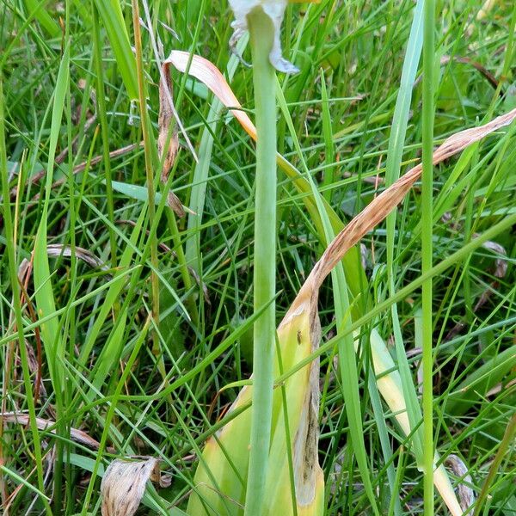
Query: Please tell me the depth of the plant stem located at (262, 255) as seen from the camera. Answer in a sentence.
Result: It's roughly 40.8 cm from the lens.
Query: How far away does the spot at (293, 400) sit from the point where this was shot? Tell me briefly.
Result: 49.1 cm.
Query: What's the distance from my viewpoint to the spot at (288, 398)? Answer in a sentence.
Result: It's 49.2 cm away.
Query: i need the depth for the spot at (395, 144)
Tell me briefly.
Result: 52.9 cm from the camera.
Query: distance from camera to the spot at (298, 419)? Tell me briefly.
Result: Around 49.0 cm.
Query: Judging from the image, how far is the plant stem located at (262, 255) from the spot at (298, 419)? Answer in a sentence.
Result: My estimate is 11.1 cm.
